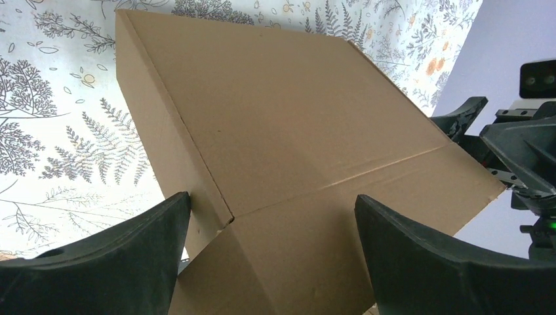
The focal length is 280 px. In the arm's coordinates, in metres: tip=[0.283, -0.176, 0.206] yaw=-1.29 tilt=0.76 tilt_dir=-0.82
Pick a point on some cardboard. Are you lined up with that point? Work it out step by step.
Cardboard: pixel (280, 129)
Spot straight below the gripper: (275, 196)
Gap right in the picture ≈ 0.033 m
Gap up in the picture ≈ 0.016 m
Picture right, in the arm's axes = (cos(yaw), sin(yaw)) = (cos(-1.29), sin(-1.29)) = (0.277, -0.961)
Picture up, in the arm's axes = (-sin(yaw), cos(yaw)) = (0.961, 0.277)
Move = gap right × picture right + gap up × picture up = 0.033 × (0.277, -0.961) + 0.016 × (0.961, 0.277) = (0.025, -0.027) m
Goal = tip + move = (0.283, -0.176) + (0.025, -0.027) = (0.308, -0.203) m
Distance to move = √(0.025² + (-0.027)²) = 0.037 m
Lined up (within 0.02 m)? 0.037 ≥ 0.02, so no
